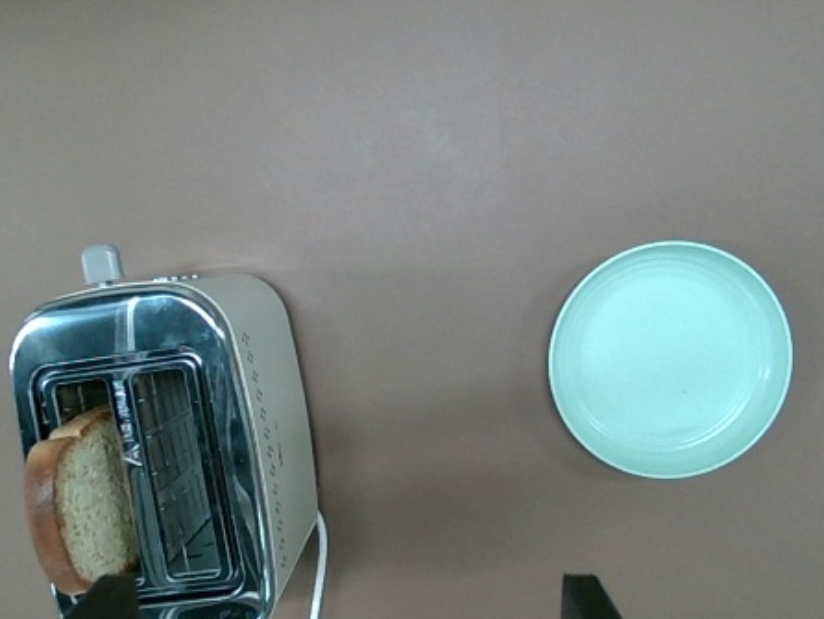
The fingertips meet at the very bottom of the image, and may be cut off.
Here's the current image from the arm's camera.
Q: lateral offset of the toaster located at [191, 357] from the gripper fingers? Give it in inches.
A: 4.8 inches left
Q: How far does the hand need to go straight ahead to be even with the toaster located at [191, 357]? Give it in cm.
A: approx. 28.7 centimetres
